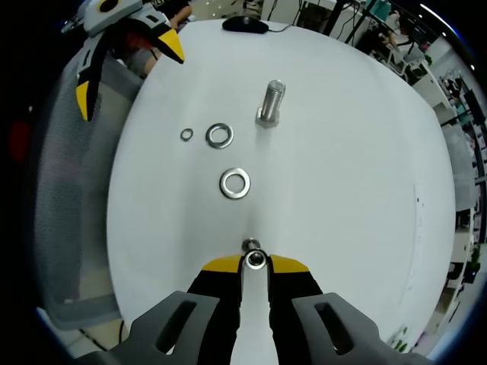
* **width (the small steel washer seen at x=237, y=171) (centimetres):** 3.5
